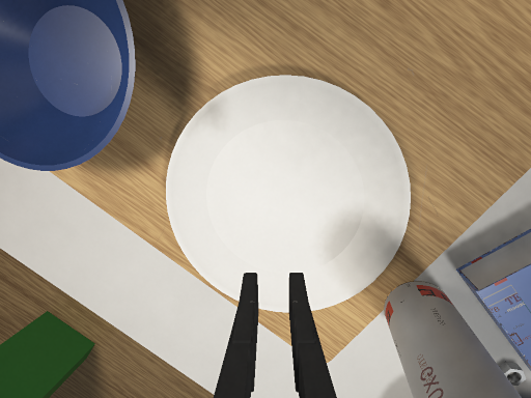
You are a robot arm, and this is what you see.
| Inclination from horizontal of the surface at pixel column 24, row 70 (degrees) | 49 deg |
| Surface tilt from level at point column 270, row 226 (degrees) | 0 deg |
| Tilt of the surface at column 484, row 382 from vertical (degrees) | 0 deg |
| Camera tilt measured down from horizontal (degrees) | 73 deg |
